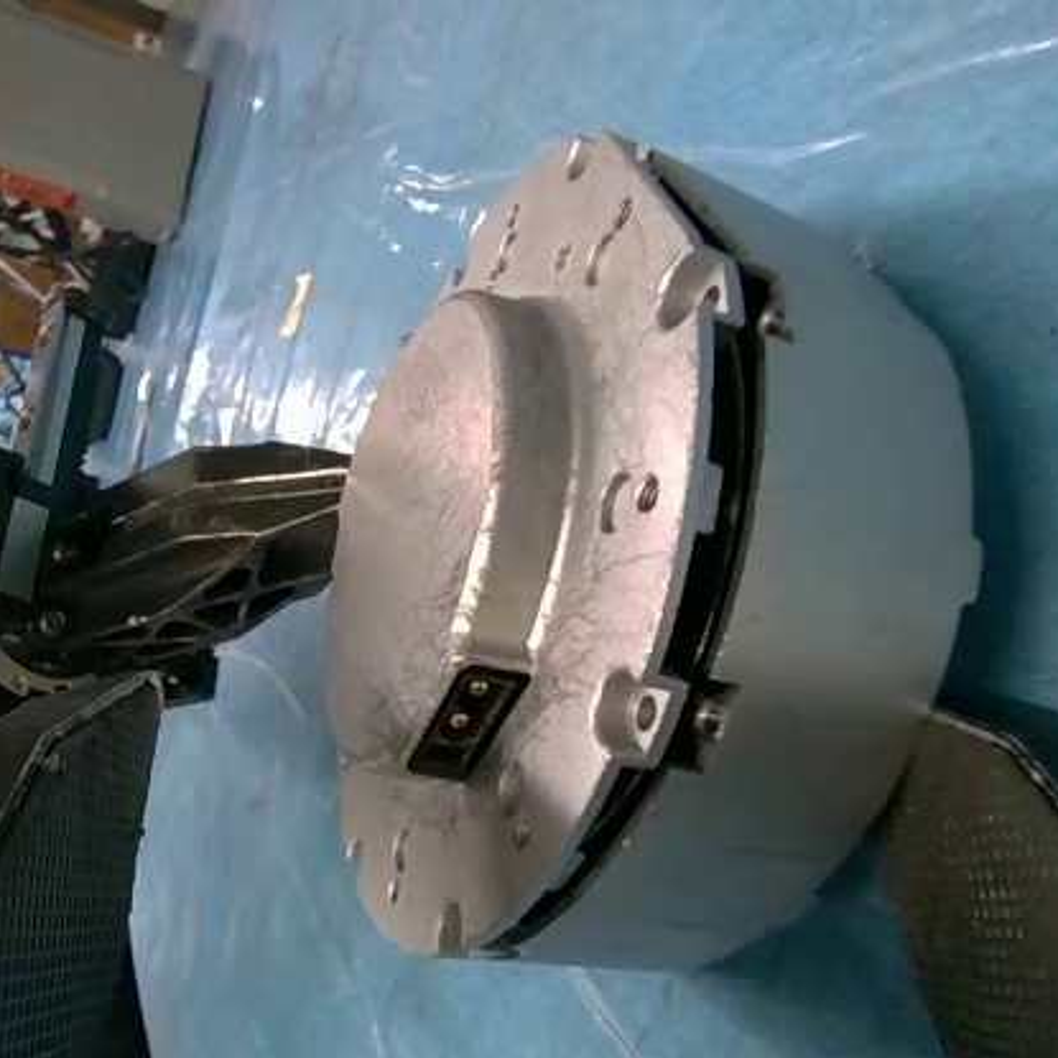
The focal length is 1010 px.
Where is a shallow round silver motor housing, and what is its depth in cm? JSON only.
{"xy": [661, 559], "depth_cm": 7.5}
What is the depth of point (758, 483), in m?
0.077
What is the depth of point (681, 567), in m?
0.075
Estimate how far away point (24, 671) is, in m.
0.192
